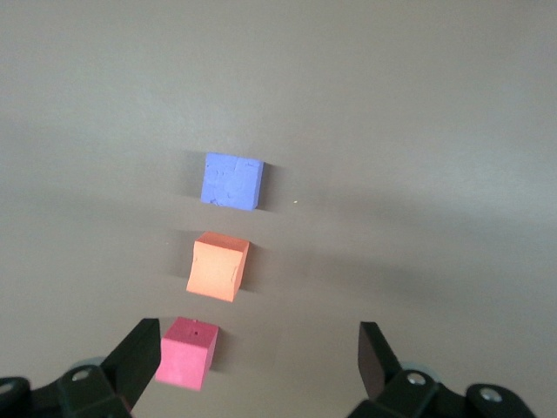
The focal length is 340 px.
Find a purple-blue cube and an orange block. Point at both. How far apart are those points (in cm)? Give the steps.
Purple-blue cube: at (232, 178), depth ≈ 38.6 cm
Orange block: at (219, 254), depth ≈ 39.3 cm
Offset across the image ≈ 9.0 cm
Depth offset = 39.3 − 38.6 = 0.7 cm
Straight-line distance = √(offset across the image² + depth offset²) = √(9.0² + 0.7²) = 9.0 cm
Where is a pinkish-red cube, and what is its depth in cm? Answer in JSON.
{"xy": [188, 343], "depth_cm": 42.1}
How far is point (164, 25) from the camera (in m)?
0.417
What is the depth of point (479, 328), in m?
0.459
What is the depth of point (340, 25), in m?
0.409
